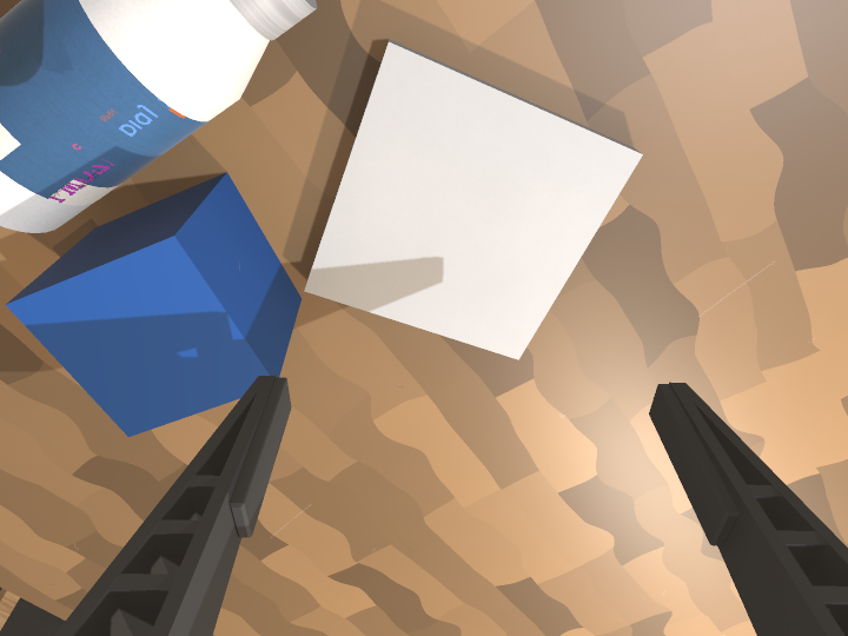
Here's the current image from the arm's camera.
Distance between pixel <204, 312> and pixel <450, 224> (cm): 7.9 centimeters
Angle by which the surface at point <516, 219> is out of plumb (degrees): 90°
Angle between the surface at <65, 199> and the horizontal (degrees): 52°
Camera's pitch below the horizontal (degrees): 58°
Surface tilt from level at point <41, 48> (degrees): 24°
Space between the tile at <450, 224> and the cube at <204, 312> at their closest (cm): 0.5 centimeters
